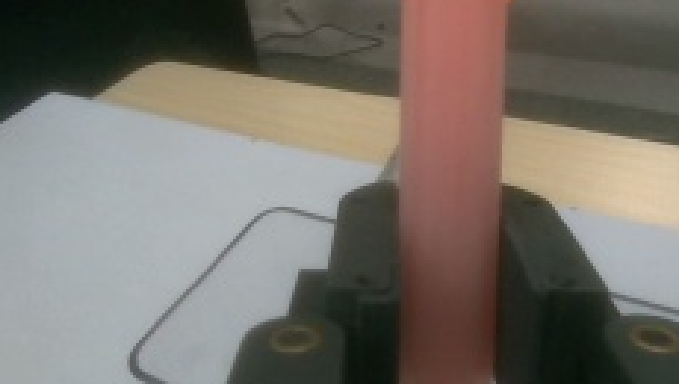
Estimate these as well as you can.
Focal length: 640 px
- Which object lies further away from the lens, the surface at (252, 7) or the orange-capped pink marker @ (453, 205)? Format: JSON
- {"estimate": "surface at (252, 7)"}
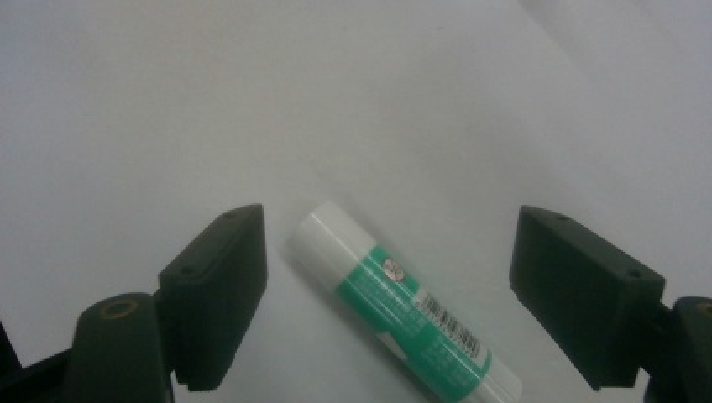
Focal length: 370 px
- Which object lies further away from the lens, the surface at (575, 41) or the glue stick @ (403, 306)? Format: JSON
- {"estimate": "surface at (575, 41)"}
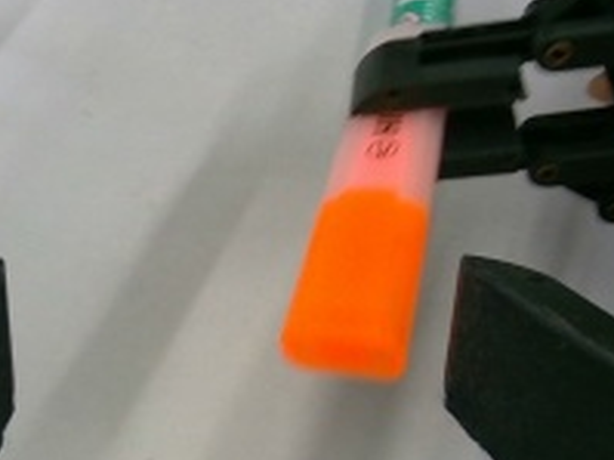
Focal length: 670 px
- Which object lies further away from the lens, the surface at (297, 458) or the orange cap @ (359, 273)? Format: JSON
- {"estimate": "surface at (297, 458)"}
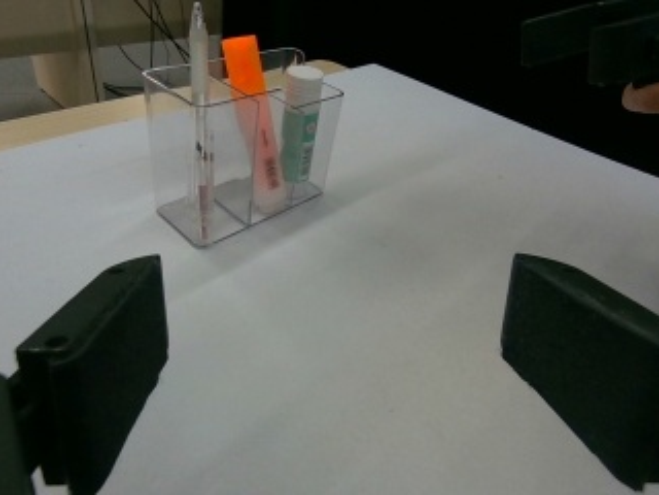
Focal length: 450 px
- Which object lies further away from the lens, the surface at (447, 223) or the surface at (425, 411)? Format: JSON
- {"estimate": "surface at (447, 223)"}
